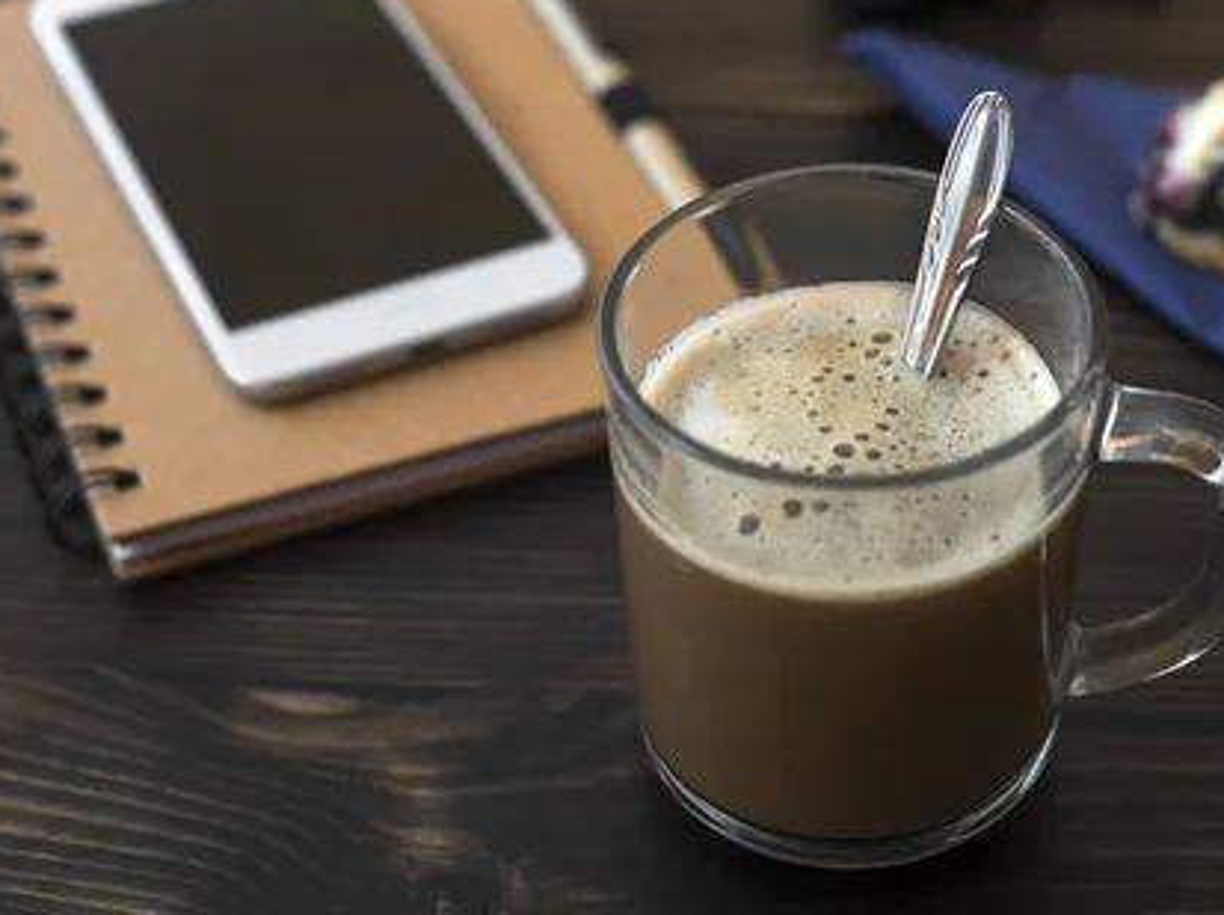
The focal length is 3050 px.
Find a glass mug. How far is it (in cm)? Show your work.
Pixel: (920, 652)
Endpoints: (884, 860), (890, 167)
Span in the image = √((890 - 884)² + (860 - 167)²) = 693 px
Actual span ≈ 11.6 cm
Depth = focal length · actual span / span in the image = 3050 · 11.6 / 693 = 51.1 cm
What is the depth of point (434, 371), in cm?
59.5
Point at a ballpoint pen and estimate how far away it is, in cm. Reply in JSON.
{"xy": [617, 96], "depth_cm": 66.2}
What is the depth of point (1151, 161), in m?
0.653
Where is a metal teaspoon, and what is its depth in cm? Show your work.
Pixel: (958, 226)
Endpoints: (917, 368), (997, 93)
Span in the image = √((997 - 917)² + (368 - 93)²) = 286 px
Actual span ≈ 4.8 cm
Depth = focal length · actual span / span in the image = 3050 · 4.8 / 286 = 51.2 cm
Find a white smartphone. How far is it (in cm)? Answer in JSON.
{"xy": [300, 161], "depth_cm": 63.0}
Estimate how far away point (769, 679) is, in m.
0.499
